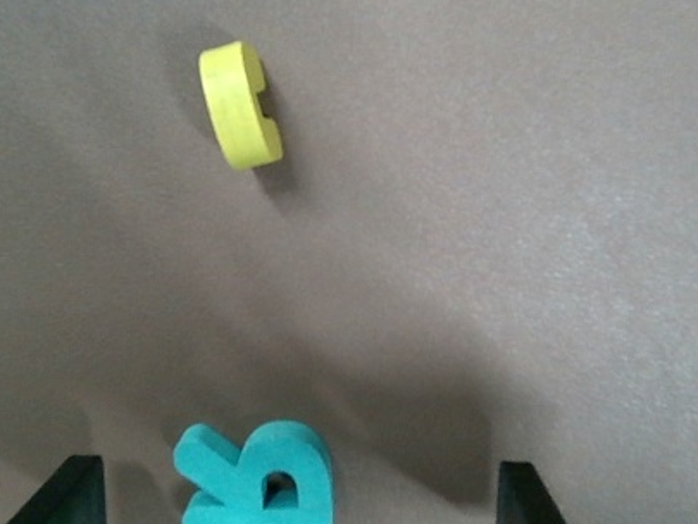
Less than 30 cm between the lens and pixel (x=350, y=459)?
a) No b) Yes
b)
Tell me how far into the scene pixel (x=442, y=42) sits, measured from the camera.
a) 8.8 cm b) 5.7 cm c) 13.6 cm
c)
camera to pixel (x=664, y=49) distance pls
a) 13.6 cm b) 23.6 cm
a)
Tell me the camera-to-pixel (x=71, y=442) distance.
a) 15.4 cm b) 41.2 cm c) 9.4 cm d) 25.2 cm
a)
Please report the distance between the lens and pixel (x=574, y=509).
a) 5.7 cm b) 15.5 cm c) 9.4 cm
b)
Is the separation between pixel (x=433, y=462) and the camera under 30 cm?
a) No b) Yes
b)
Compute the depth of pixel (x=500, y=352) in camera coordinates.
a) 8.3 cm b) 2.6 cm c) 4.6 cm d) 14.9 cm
d)
